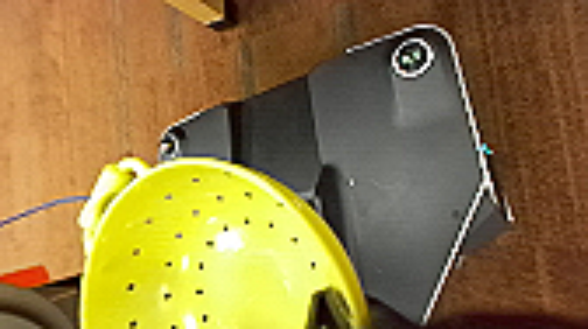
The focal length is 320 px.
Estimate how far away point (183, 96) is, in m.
1.09
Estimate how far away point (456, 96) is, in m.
0.43
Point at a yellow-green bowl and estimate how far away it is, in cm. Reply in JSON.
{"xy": [218, 253], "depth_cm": 15.8}
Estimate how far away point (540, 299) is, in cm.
61.0
